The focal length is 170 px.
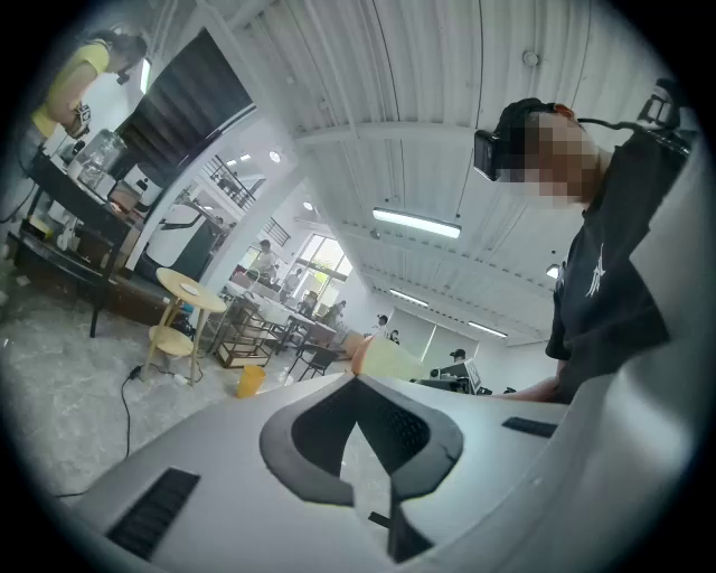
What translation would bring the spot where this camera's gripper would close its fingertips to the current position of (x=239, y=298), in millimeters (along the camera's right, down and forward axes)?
(-1298, 53, 1536)

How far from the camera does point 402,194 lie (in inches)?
80.86

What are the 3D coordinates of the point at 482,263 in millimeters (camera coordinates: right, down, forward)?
(2034, -407, 2371)

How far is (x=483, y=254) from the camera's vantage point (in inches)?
86.18

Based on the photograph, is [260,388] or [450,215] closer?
[260,388]

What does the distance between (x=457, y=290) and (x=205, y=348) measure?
15.085 ft

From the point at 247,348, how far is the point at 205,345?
0.56 m

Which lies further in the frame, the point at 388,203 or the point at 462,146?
the point at 388,203

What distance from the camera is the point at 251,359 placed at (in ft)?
5.74

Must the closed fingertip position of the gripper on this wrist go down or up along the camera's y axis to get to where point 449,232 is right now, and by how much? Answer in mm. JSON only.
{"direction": "up", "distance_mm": 719}

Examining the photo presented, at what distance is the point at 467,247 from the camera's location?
2.30 meters

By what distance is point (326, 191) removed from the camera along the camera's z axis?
2.57 m

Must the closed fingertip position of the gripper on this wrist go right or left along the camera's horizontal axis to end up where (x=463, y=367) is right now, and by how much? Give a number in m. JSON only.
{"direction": "right", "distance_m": 0.197}

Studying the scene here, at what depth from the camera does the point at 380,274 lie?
4667mm

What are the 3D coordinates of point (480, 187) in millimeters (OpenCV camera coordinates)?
(1299, -1069, 1398)

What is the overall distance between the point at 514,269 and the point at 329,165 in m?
3.18

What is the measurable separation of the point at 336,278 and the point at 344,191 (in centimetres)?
270.4

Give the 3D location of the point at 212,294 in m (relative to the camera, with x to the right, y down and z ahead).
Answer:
(-1.244, 0.054, 1.190)

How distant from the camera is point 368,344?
23.2 cm

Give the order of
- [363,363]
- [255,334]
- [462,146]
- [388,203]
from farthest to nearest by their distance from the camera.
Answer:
[388,203]
[255,334]
[462,146]
[363,363]

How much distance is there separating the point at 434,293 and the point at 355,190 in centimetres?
319.0

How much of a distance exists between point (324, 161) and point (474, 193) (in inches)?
78.95

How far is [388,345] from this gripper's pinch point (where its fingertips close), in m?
0.15

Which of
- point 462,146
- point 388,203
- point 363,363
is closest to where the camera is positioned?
point 363,363

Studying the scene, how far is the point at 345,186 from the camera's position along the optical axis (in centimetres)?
239.5

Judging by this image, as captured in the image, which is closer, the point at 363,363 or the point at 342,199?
the point at 363,363

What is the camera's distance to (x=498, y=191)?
1314 mm
